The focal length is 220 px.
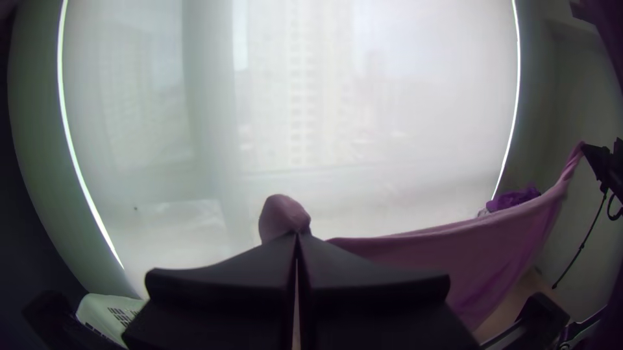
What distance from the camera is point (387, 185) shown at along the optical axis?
0.708 meters

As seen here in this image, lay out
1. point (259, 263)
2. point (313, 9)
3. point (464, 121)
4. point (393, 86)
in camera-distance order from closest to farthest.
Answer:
point (259, 263)
point (313, 9)
point (393, 86)
point (464, 121)

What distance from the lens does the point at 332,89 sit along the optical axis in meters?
0.544

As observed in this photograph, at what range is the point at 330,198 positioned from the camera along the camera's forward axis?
2.259ft

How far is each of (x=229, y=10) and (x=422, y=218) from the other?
0.983 m

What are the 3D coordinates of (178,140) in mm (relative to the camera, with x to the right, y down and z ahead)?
(-313, -104, 531)

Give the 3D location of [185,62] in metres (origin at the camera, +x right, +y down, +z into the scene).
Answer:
(-0.273, -0.289, 0.450)

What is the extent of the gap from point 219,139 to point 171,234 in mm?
378

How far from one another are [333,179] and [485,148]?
0.760 metres

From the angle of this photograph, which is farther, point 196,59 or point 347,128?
point 347,128

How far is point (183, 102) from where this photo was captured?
0.494 metres

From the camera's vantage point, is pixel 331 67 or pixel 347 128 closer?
pixel 331 67

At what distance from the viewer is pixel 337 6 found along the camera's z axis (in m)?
0.442

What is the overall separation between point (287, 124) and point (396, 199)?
472mm

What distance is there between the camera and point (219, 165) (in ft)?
1.907

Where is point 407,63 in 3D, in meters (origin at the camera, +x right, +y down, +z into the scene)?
(0.329, -0.342, 0.534)

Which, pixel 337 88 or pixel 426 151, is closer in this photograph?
pixel 337 88

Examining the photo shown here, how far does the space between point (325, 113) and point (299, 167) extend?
0.543ft

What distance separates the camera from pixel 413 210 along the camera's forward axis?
2.575ft

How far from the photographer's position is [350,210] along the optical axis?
0.726m

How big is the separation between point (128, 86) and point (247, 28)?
35.4 cm

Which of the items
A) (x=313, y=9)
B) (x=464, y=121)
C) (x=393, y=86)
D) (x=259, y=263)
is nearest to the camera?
(x=259, y=263)

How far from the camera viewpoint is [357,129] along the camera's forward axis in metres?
0.604
